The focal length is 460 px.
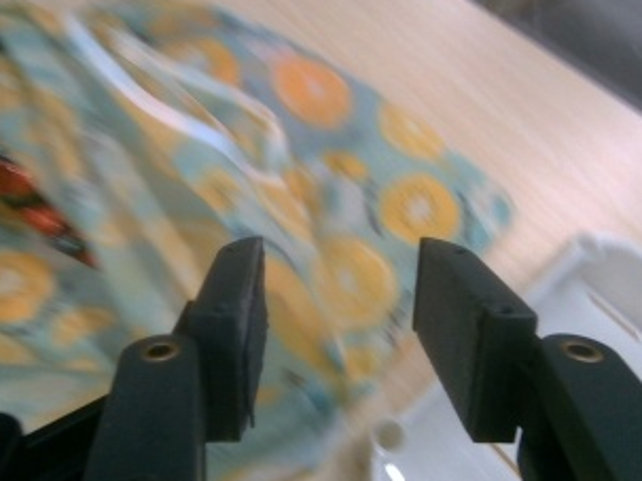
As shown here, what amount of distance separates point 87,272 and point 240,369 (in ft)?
0.703

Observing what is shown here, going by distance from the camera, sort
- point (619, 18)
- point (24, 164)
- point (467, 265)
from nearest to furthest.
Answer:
1. point (467, 265)
2. point (24, 164)
3. point (619, 18)

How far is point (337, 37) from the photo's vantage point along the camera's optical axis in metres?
0.401

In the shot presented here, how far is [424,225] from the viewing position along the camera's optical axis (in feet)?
0.918

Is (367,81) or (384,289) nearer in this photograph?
(384,289)

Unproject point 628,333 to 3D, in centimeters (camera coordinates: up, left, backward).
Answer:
(-5.5, -18.1, -27.9)

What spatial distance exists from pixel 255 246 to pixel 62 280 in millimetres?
199

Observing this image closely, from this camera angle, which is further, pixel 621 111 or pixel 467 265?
pixel 621 111

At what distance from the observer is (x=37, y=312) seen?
0.238m

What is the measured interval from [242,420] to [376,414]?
17.7 cm

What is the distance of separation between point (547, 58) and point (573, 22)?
1.519m

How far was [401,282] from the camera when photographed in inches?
10.25

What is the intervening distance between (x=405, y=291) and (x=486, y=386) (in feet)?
0.605

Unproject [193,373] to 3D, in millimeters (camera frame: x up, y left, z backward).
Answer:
(-18, 17, -62)

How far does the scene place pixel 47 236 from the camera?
252 mm

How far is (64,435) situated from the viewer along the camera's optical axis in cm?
6.0

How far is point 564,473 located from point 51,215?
10.33 inches

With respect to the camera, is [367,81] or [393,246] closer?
[393,246]

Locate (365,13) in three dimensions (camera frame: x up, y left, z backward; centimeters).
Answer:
(20.9, -4.1, -42.6)

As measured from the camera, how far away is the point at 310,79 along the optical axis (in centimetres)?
31.8

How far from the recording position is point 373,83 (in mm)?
374

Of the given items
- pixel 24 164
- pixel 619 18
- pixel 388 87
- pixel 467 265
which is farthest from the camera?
pixel 619 18

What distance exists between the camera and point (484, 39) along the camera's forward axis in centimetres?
42.9
